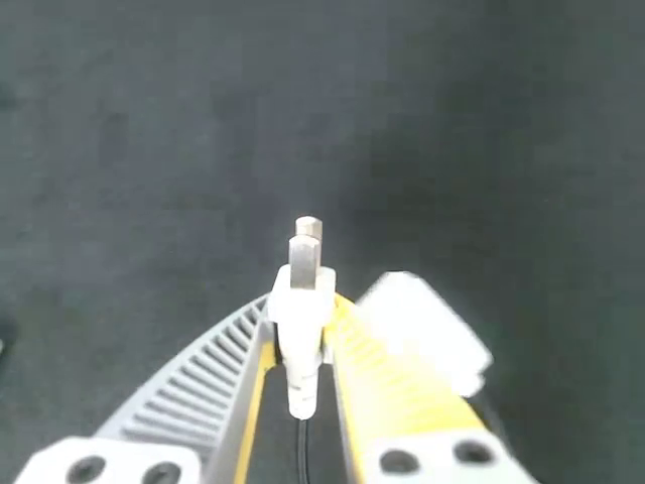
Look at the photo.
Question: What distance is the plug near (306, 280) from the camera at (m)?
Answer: 0.114 m.

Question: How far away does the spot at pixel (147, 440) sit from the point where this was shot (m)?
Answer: 0.076 m.

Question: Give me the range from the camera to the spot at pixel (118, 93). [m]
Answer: 0.174 m.

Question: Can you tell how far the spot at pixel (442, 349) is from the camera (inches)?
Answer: 6.9 in.

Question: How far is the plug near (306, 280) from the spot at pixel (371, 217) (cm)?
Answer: 7.9 cm.

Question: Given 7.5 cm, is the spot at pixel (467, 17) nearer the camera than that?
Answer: No.

